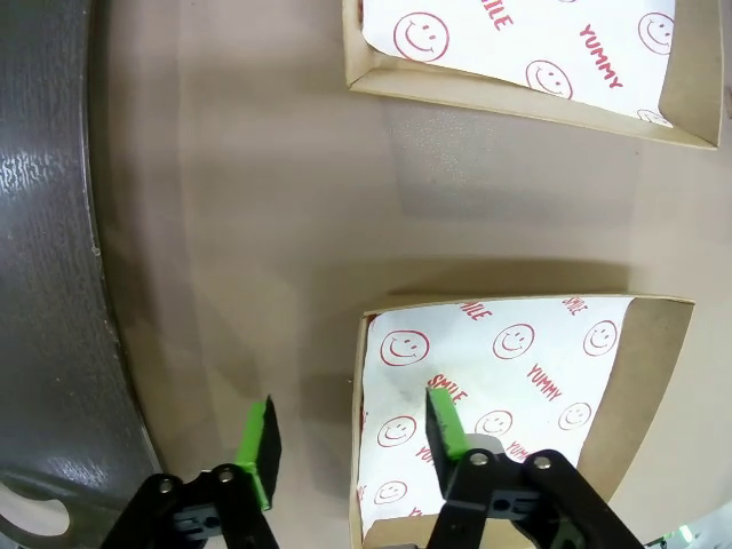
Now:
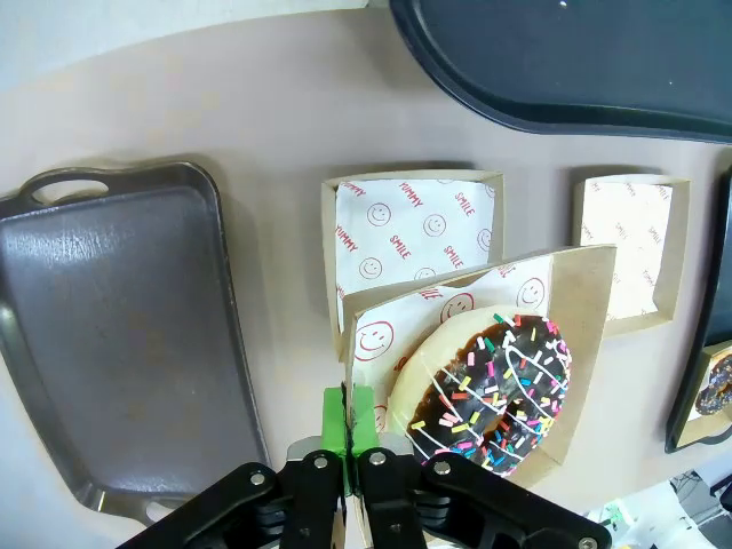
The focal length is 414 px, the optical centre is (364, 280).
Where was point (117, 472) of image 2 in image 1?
out of view
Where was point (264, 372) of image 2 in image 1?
[150, 175]
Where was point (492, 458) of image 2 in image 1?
out of view
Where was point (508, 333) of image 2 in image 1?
out of view
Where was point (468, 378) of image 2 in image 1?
out of view
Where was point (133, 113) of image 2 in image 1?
out of view
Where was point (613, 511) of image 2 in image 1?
[666, 526]
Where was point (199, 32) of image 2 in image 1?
out of view
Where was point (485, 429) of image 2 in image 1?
out of view
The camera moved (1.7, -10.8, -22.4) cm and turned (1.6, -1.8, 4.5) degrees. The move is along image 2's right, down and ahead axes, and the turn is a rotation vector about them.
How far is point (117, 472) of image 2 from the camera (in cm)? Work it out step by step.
Same point in image 1: out of view, so can't triangulate
Depth by eye ≈ 38.9 cm
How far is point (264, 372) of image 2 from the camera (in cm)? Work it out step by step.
Same point in image 1: (150, 175)
Lens distortion: too large to triangulate
Depth by eye ≈ 35.3 cm
